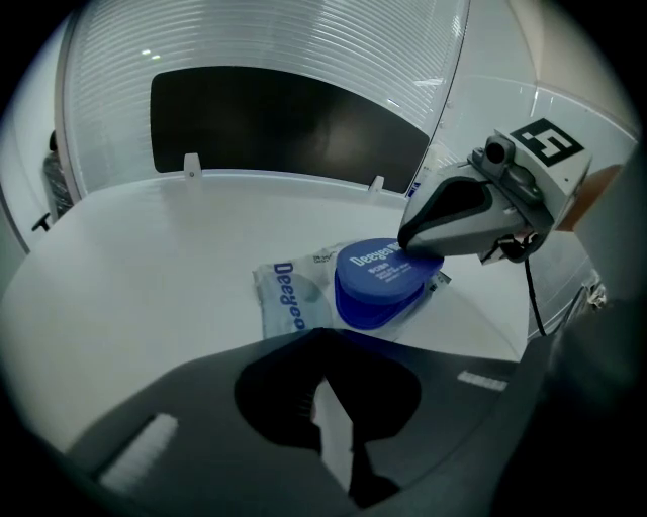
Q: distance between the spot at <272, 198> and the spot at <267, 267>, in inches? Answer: 7.2 inches
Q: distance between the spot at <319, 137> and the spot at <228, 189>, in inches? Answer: 9.4 inches
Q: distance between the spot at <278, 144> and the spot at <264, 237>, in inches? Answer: 10.3 inches
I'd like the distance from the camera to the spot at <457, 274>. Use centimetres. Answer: 23.5 centimetres
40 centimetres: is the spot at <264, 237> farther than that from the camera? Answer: nope
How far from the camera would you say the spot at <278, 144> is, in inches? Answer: 11.5 inches
